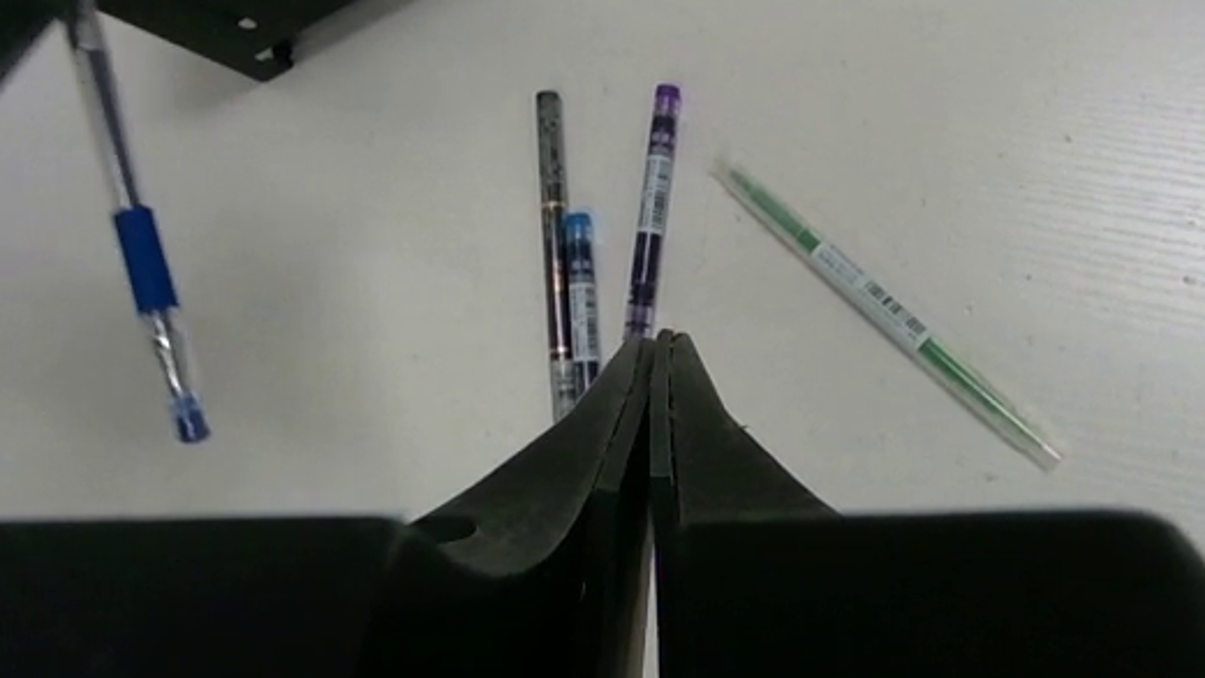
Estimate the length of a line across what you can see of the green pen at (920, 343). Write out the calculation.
Physical size: about 15.3 cm
Endpoints: (717, 163), (1054, 463)
Size in pixels = sqrt((1054 - 717)^2 + (463 - 163)^2) = 451 px
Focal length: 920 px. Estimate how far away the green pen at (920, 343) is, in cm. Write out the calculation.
Depth = focal length * physical size / size in pixels = 920 * 15.3 / 451 = 31.2 cm
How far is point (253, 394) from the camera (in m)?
0.404
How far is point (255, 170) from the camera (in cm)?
43.3
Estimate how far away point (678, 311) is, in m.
0.335
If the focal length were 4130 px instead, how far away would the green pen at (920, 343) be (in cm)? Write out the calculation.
Depth = focal length * physical size / size in pixels = 4130 * 15.3 / 451 = 140.1 cm
